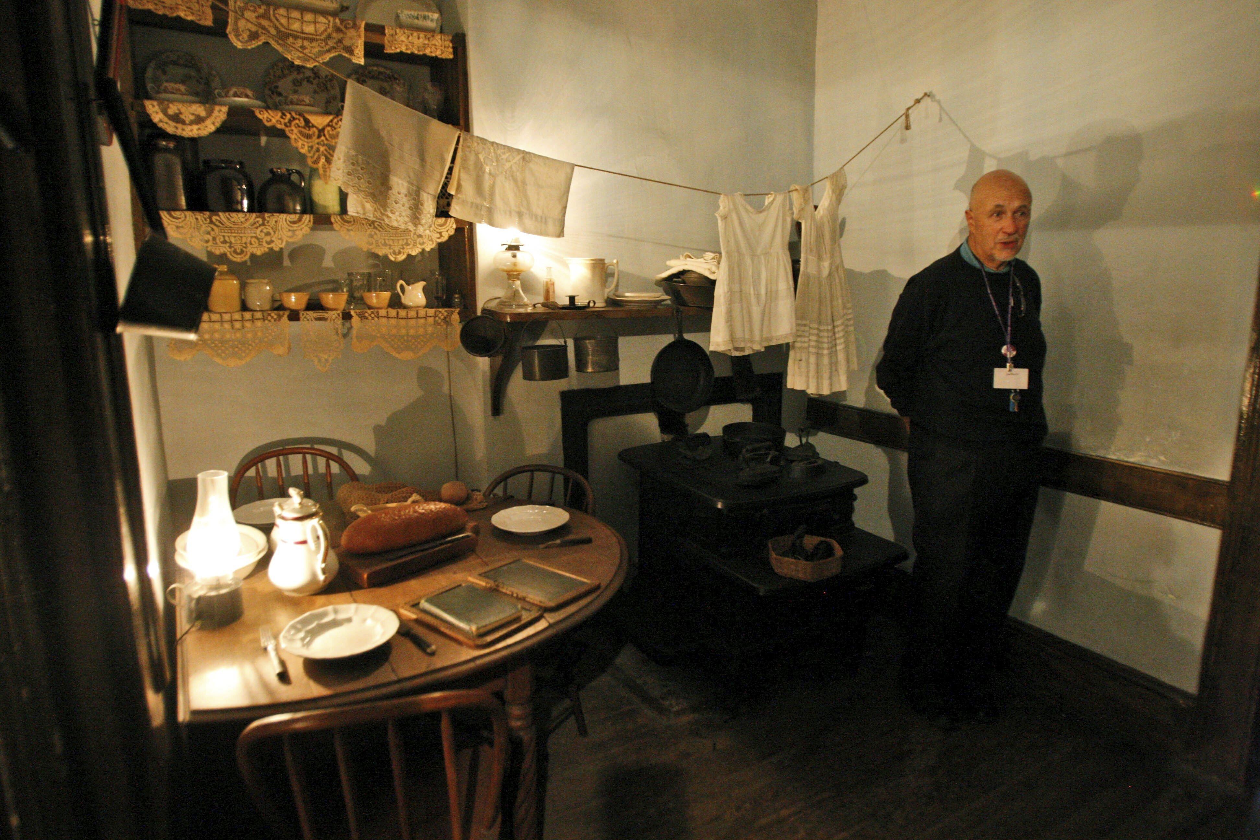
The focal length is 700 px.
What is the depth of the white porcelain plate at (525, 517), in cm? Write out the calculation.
Endpoints: (490, 521), (569, 517)
Actual span ≈ 25.5 cm
Span in the image = sqrt((569 - 490)^2 + (521 - 517)^2) = 79 px
Depth = focal length * actual span / span in the image = 700 * 25.5 / 79 = 225.9 cm
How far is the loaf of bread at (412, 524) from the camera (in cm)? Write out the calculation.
Endpoints: (340, 542), (466, 511)
Actual span ≈ 36.3 cm
Span in the image = sqrt((466 - 340)^2 + (542 - 511)^2) = 130 px
Depth = focal length * actual span / span in the image = 700 * 36.3 / 130 = 195.5 cm
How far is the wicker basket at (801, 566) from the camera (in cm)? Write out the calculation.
Endpoints: (769, 558), (842, 558)
Actual span ≈ 25.9 cm
Span in the image = 842 - 769 = 73 px
Depth = focal length * actual span / span in the image = 700 * 25.9 / 73 = 248.4 cm
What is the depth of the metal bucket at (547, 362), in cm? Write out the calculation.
Endpoints: (520, 362), (568, 362)
Actual span ≈ 18.3 cm
Span in the image = 568 - 520 = 48 px
Depth = focal length * actual span / span in the image = 700 * 18.3 / 48 = 266.9 cm
